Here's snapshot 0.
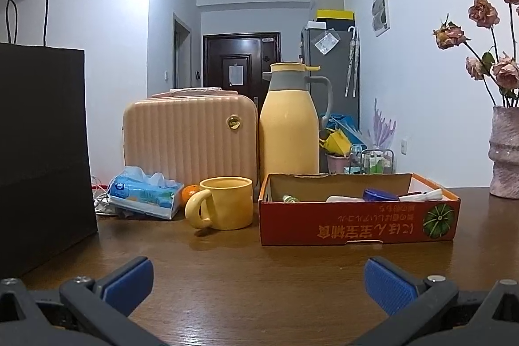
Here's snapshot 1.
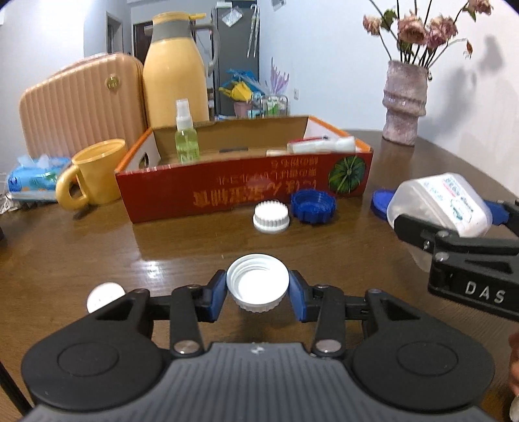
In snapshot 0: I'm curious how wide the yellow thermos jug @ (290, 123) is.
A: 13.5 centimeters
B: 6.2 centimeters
A: 13.5 centimeters
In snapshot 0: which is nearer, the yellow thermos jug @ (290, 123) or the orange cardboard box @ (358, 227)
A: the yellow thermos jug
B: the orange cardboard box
B: the orange cardboard box
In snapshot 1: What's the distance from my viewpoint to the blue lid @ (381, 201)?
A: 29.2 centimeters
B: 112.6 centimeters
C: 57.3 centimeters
A: 29.2 centimeters
